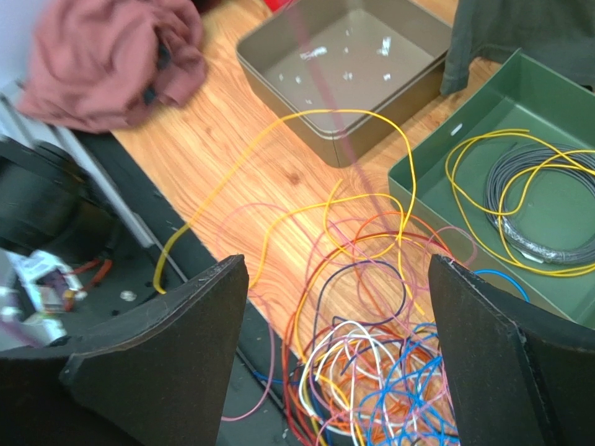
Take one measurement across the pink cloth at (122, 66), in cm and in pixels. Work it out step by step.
Real size ~ 22.6 cm
Edges: (28, 66), (206, 66)
Size in the image = 206 - 28 = 178 px
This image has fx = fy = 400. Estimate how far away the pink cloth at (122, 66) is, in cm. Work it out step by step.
Depth = focal length * real size / size in the image = 400 * 22.6 / 178 = 50.8 cm
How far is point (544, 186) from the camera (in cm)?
38.5
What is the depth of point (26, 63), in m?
0.550
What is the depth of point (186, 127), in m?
0.484
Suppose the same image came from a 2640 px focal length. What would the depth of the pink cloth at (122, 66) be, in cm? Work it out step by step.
Depth = focal length * real size / size in the image = 2640 * 22.6 / 178 = 335.2 cm
